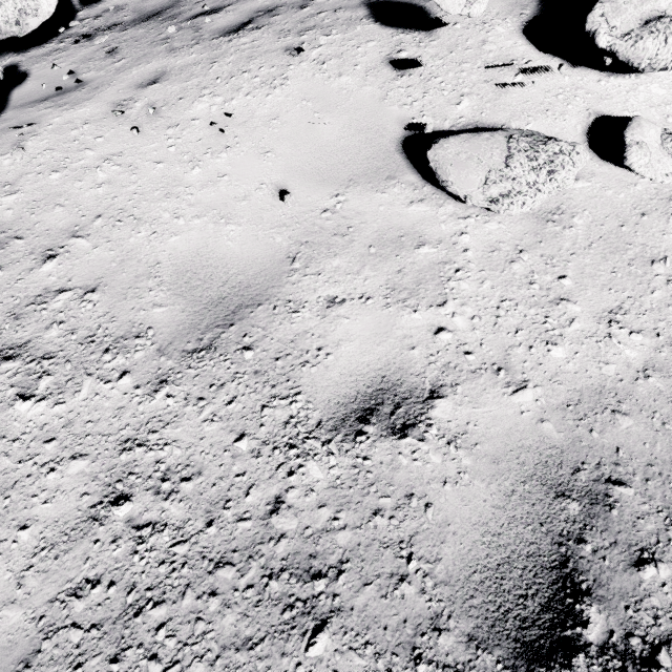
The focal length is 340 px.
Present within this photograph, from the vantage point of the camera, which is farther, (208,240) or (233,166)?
(233,166)

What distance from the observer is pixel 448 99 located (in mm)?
2992

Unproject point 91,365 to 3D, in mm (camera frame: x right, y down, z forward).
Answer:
(-1472, 180, 2025)

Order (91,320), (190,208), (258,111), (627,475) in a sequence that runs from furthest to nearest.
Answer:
(258,111) > (190,208) > (91,320) > (627,475)

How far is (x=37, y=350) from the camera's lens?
6.85 feet

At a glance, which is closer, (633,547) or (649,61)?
(633,547)

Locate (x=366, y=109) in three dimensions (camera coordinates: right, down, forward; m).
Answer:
(0.28, -2.05, 3.04)

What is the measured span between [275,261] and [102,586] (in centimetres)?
196

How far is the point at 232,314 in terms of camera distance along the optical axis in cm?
218

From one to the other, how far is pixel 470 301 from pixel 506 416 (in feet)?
2.46

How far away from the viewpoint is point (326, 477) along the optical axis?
1.70 m

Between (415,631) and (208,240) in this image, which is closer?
(415,631)

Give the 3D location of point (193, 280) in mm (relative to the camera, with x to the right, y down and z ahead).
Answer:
(-982, -380, 2318)

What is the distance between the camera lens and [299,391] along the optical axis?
192 centimetres

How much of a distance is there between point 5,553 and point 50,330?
4.07ft

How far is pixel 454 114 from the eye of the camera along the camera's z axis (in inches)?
115

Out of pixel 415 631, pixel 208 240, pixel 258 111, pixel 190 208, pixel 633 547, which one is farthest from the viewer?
pixel 258 111

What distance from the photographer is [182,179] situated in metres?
2.85

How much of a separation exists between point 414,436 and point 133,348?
1752 mm

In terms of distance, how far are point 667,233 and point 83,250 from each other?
165 inches

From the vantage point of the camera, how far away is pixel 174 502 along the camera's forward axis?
5.44 ft

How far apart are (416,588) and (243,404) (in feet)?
3.91

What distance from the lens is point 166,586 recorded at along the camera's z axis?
149 cm
